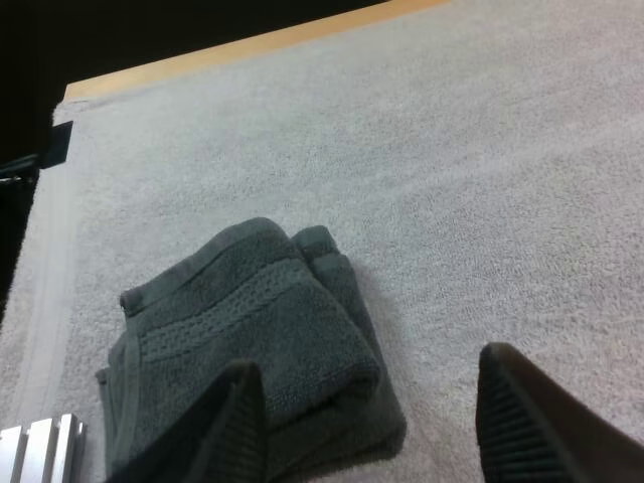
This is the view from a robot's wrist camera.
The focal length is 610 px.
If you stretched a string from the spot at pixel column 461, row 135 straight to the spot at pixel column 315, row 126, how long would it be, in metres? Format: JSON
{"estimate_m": 0.125}
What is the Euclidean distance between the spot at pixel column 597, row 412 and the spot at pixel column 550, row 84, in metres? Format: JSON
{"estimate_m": 0.284}
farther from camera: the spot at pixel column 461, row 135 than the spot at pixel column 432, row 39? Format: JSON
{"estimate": false}
